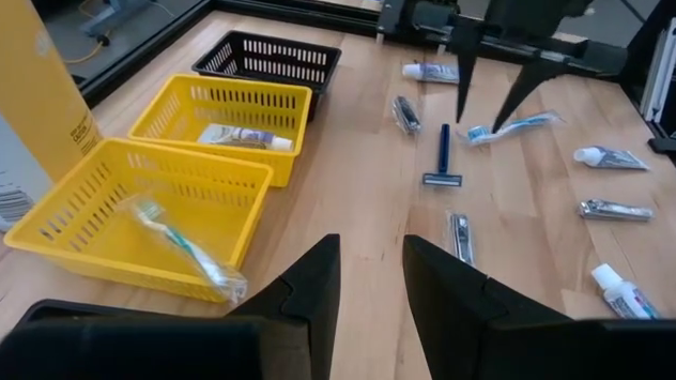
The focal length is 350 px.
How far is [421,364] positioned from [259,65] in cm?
42.0

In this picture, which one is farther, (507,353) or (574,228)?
(574,228)

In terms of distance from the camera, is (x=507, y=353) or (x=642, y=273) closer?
(x=507, y=353)

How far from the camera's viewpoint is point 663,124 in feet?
1.773

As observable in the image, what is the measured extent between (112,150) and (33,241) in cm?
9.4

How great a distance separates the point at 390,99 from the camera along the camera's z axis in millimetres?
485

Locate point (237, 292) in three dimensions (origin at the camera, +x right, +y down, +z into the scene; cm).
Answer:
(-5.8, 5.9, 19.9)

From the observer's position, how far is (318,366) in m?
0.070

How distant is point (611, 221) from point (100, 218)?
499mm

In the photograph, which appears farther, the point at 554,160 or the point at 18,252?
the point at 554,160

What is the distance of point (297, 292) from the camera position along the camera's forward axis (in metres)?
0.069

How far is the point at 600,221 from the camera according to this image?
0.360 meters

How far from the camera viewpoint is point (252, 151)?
304 millimetres

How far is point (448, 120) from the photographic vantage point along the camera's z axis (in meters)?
0.462

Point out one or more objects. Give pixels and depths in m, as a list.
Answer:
- toothbrush (186, 247): 0.235 m
- small tube (242, 136): 0.368 m

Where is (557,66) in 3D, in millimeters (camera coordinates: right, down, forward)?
(195, -109, 303)

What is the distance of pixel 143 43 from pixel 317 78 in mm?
255

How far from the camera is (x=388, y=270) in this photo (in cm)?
30.0
